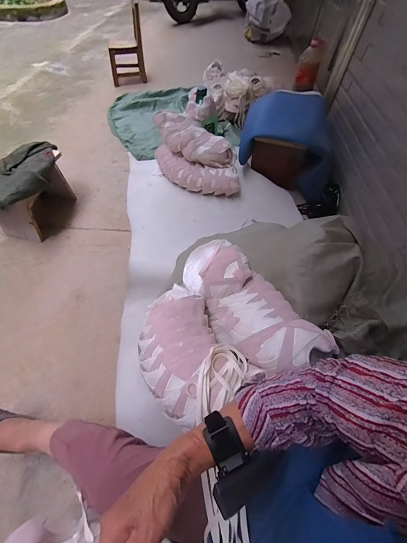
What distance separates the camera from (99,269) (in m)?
1.035

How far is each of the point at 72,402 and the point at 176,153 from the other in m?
1.143

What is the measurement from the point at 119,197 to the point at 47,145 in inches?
14.26

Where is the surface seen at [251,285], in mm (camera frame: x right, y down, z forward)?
(104, 31, 576)

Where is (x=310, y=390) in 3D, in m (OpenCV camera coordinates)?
(0.122, 0.134, 0.301)

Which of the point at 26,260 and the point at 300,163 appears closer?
the point at 26,260

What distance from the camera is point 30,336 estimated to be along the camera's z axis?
0.900 metres

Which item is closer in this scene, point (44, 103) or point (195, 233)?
point (195, 233)

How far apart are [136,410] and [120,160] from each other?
4.426ft

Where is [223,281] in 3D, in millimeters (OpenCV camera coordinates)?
(42, 20, 564)

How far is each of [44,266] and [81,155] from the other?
2.835ft

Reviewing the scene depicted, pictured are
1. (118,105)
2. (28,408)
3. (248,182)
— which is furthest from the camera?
(118,105)

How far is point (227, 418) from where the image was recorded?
0.310 meters

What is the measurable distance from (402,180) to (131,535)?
1155mm

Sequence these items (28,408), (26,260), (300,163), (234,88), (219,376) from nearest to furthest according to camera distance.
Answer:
(219,376)
(28,408)
(26,260)
(300,163)
(234,88)

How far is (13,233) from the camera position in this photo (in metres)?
1.133

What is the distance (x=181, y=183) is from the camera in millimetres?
1361

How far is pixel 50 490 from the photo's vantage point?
2.125 feet

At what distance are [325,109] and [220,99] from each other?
689 millimetres

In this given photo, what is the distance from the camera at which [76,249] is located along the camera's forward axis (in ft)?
3.705

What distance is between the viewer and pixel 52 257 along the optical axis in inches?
43.91

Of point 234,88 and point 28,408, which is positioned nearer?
point 28,408

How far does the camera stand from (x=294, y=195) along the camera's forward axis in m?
1.361
